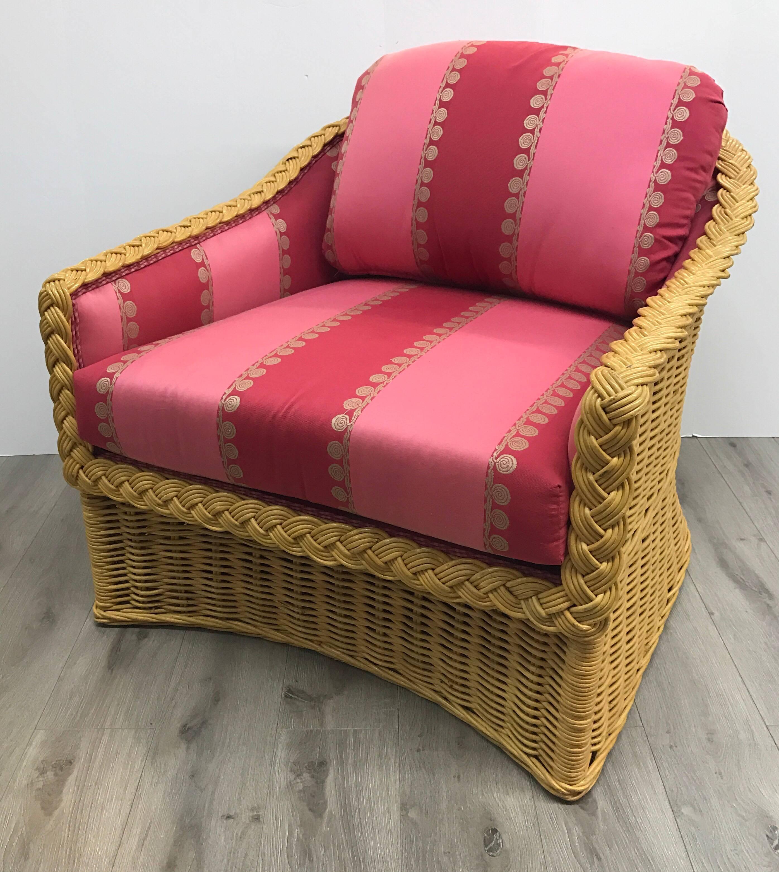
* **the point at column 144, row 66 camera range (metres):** 2.31
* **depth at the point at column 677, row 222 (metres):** 1.80
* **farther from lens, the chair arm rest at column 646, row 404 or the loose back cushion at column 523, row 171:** loose back cushion
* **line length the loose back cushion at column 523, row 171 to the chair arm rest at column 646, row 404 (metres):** 0.58
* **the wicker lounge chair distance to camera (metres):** 1.64
